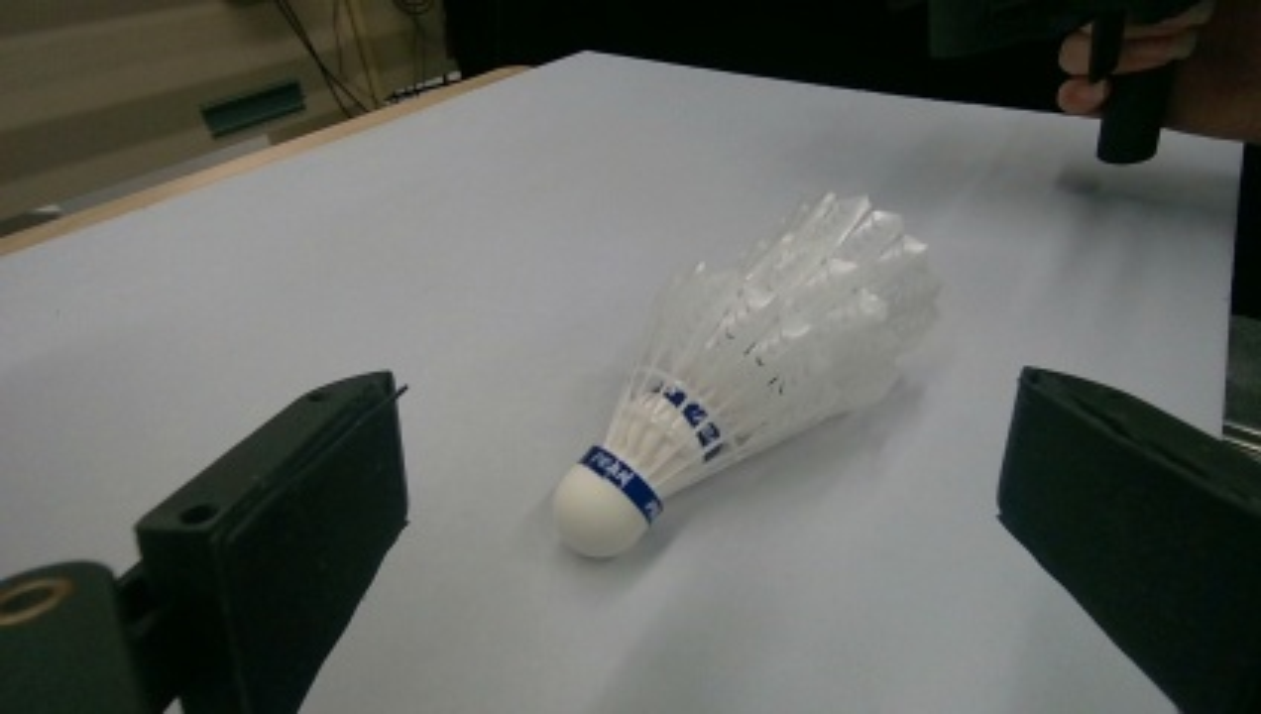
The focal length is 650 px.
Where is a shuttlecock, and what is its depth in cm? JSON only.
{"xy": [759, 373], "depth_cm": 17.6}
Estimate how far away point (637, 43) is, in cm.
136.1
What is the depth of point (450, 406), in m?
0.23
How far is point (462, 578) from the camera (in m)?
0.17
